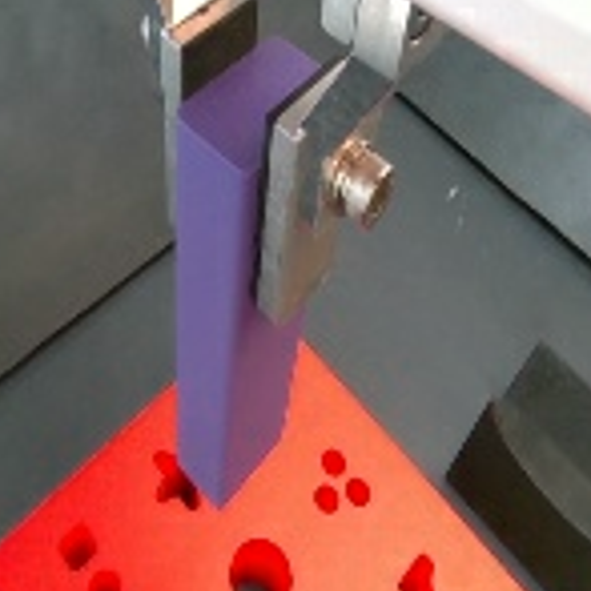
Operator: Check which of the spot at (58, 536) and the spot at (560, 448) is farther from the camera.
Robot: Of the pair the spot at (58, 536) and the spot at (560, 448), the one farther out is the spot at (560, 448).
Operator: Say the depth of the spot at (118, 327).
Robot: The distance between the lens and the spot at (118, 327) is 47.3 centimetres.
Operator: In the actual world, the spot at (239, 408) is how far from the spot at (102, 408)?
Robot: The real-world distance between the spot at (239, 408) and the spot at (102, 408) is approximately 29.4 centimetres.
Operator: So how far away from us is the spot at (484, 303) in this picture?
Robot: From the look of it, the spot at (484, 303) is 55.4 centimetres from the camera.
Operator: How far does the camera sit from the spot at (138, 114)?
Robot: Along the camera's viewing axis, the spot at (138, 114) is 49.3 centimetres out.
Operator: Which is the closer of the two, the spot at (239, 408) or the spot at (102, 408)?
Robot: Of the spot at (239, 408) and the spot at (102, 408), the one in front from the camera's view is the spot at (239, 408).
